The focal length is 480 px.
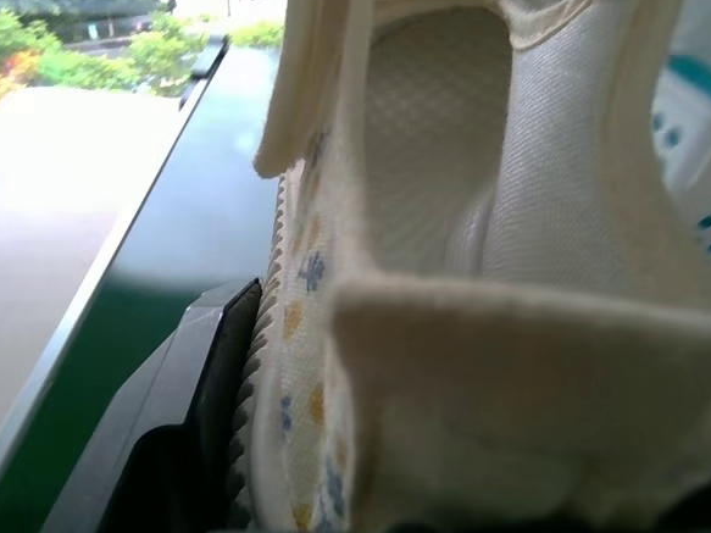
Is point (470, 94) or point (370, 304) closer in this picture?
point (370, 304)

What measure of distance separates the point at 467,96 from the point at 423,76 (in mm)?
11

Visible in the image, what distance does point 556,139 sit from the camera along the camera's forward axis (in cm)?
6.6

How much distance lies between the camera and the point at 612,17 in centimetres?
6.5

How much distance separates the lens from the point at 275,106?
0.087m

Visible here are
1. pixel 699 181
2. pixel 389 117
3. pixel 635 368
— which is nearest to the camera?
pixel 635 368

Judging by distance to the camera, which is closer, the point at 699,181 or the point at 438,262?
the point at 438,262

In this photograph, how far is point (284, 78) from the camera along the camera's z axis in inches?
3.21

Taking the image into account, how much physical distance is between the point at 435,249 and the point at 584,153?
39mm

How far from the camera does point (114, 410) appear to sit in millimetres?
61

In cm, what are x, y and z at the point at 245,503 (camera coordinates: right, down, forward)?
(-1.4, 3.1, 6.2)

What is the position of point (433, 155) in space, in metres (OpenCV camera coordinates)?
(0.017, -0.024, 0.104)

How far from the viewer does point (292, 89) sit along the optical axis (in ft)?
0.270

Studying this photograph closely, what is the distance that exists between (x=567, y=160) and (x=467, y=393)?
3.4cm

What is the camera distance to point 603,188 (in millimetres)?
61

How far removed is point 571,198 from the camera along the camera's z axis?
0.206ft

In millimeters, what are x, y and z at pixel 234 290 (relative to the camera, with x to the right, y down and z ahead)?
(-21, 4, 85)

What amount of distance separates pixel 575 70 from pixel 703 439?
0.165 feet

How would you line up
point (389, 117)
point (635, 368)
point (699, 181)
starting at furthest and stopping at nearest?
point (699, 181), point (389, 117), point (635, 368)

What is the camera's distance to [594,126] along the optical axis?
6.3cm

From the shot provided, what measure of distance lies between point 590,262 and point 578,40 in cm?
3.2
